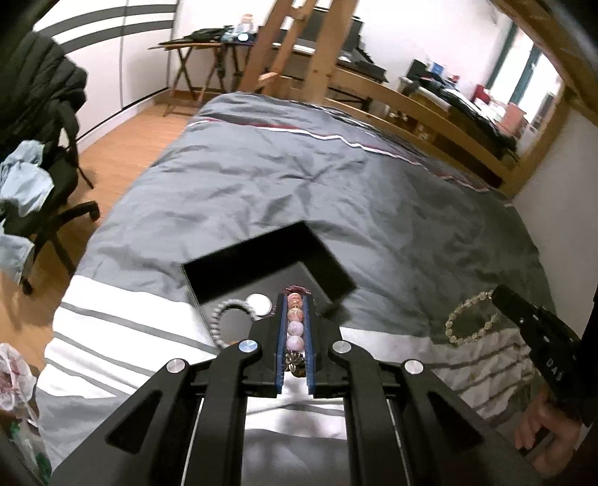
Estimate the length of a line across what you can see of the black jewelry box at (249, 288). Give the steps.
True size ≈ 18.8 cm
Edge pixels: (197, 308), (335, 258)
Size in pixels = √((335 - 197)² + (308 - 258)²) = 147 px
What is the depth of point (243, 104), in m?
0.539
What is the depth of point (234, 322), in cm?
27.0
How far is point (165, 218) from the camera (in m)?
0.304
